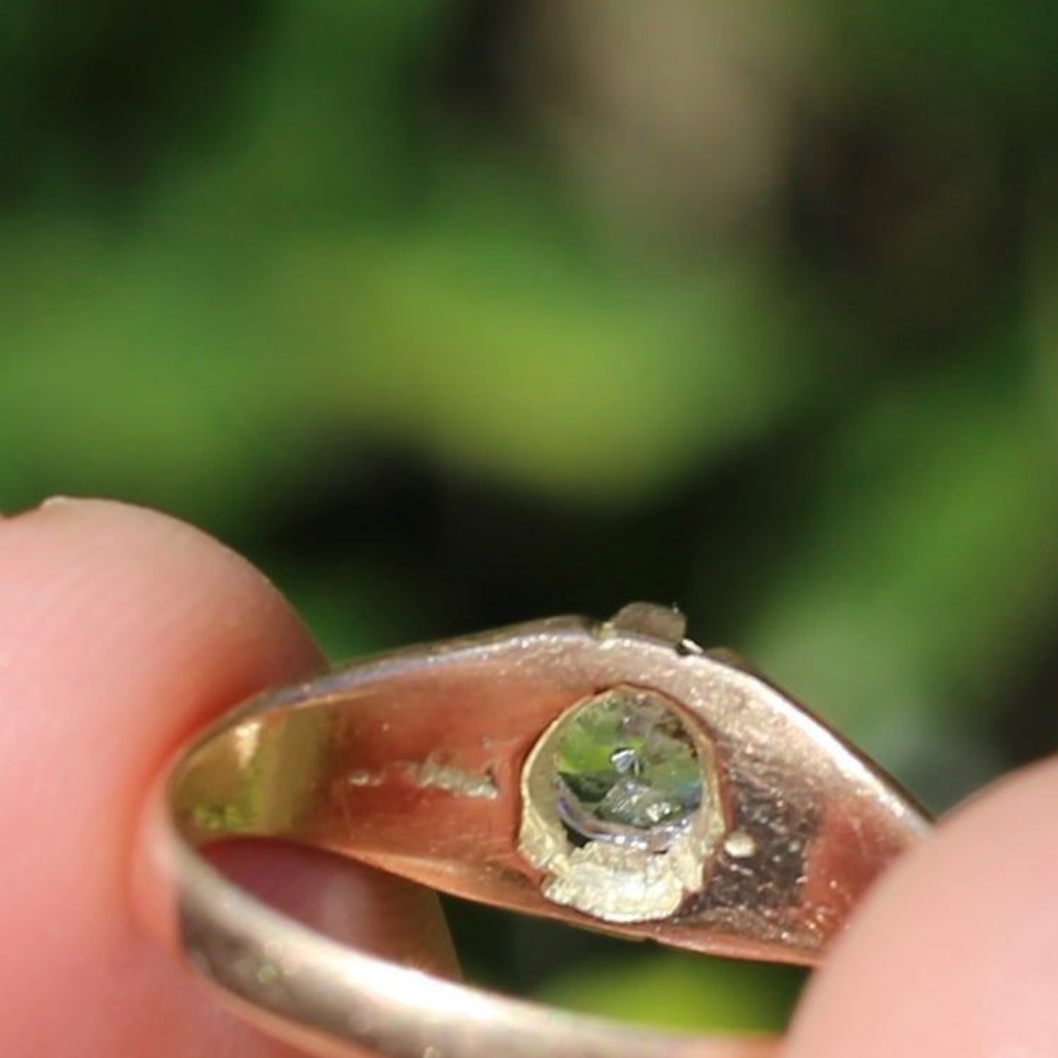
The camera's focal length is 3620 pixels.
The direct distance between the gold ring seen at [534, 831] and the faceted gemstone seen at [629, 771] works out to 0.3 cm.
